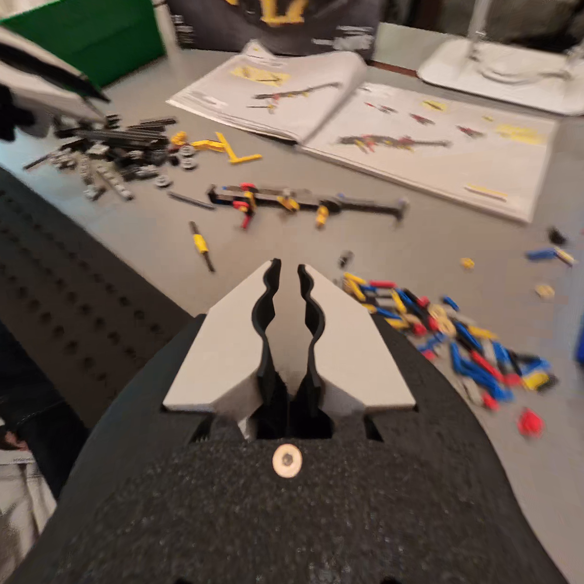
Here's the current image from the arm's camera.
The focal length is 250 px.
Measured from the camera, the yellow sleeve at pixel [200, 245] is 24.8 centimetres away.
The distance from the camera to point [102, 404] is 17.0 centimetres.
The range from the camera to point [259, 436] is 16.2 centimetres.
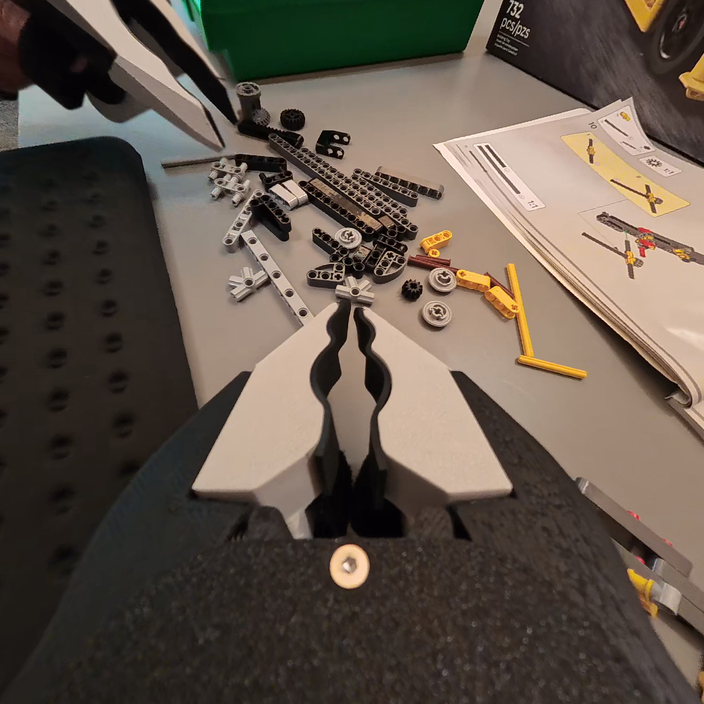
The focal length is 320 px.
Measured from the camera, the black perforated mat at pixel [53, 292] is 16.7 centimetres away.
The distance from the camera to the green bin at pixel [333, 12] is 27.9 centimetres.
The range from the camera to the light grey multi-armed connector at pixel [354, 291] is 20.0 centimetres.
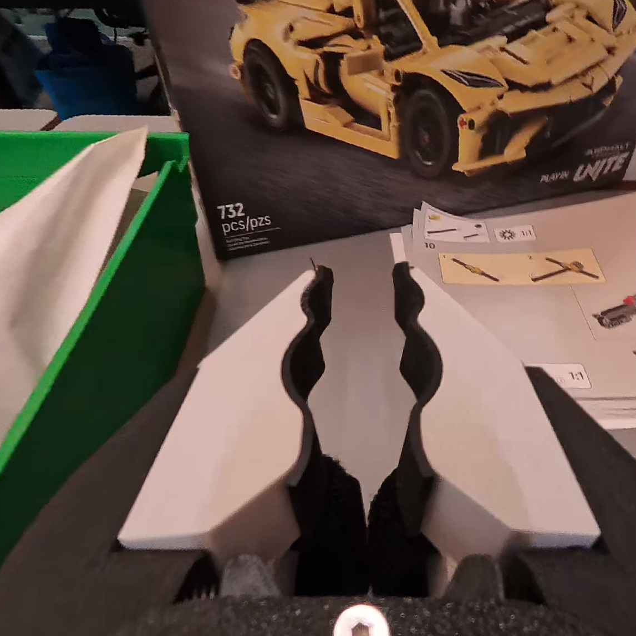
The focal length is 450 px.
Measured from the camera, the green bin at pixel [9, 369] is 14.0 centimetres away.
The distance from the camera to point [331, 495] is 20.5 centimetres.
The range from the camera to point [191, 390] is 9.2 centimetres.
